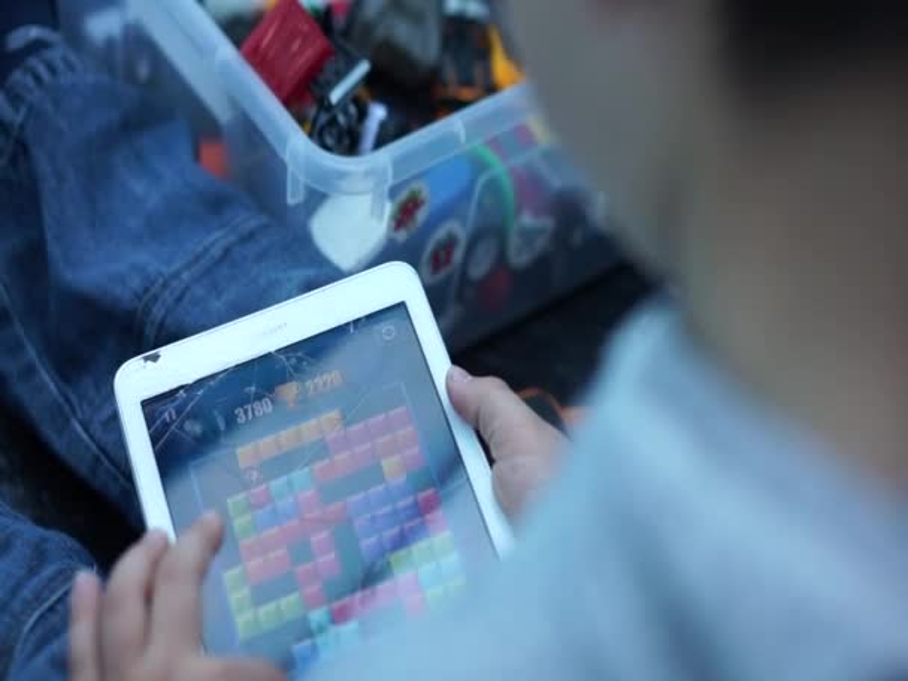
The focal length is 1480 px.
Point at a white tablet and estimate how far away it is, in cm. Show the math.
Pixel: (317, 468)
Opposite edges: (251, 315), (383, 629)
Span in pixels = √((383 − 251)² + (629 − 315)²) = 341 px
True span ≈ 13.8 cm
Depth = focal length × true span / span in pixels = 1480 × 13.8 / 341 = 59.9 cm
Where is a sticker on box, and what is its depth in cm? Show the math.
Pixel: (444, 253)
Opposite edges: (427, 284), (457, 221)
Span in pixels = √((457 − 427)² + (284 − 221)²) = 70 px
True span ≈ 3.5 cm
Depth = focal length × true span / span in pixels = 1480 × 3.5 / 70 = 74.0 cm
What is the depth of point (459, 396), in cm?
60.6
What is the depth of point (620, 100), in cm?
40.6
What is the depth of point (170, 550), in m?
0.551
